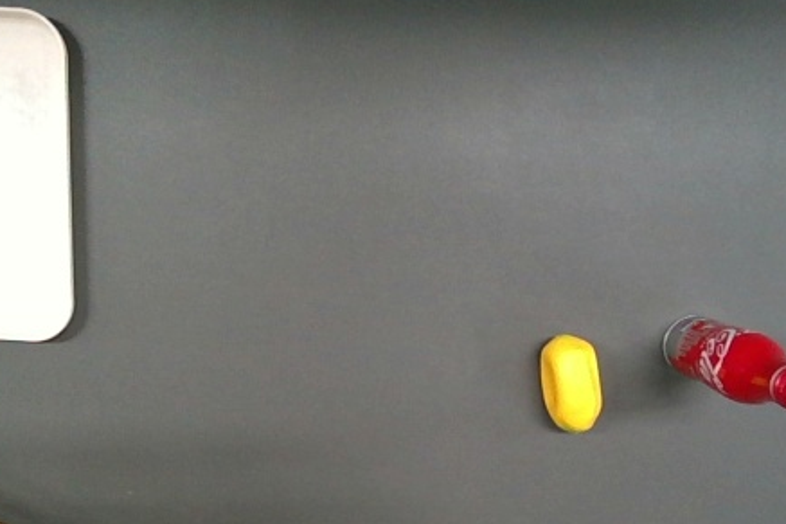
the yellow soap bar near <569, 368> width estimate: 0.045m
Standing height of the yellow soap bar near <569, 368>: 0.045m
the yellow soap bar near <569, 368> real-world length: 0.079m
